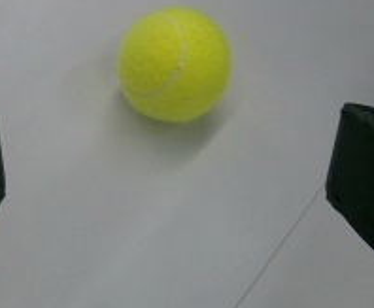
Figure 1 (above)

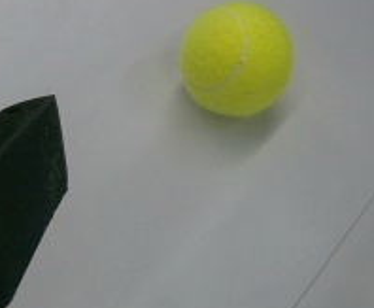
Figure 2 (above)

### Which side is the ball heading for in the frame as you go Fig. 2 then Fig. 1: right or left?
Left.

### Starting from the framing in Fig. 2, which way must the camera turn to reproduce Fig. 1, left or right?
Right.

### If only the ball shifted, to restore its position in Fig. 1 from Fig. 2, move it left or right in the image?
Left.

